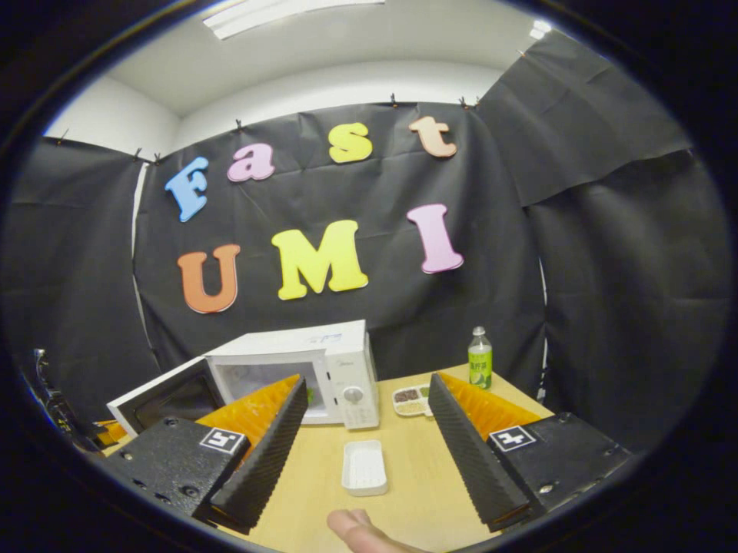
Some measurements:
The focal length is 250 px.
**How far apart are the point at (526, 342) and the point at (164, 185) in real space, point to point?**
1768 mm

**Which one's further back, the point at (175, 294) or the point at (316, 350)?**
the point at (175, 294)

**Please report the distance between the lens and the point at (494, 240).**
880 mm

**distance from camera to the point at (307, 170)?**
912 mm

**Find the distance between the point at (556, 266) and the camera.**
718 mm

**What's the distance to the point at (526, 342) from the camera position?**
836 mm

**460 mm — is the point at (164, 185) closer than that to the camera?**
nope

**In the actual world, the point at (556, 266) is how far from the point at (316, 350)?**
872 mm

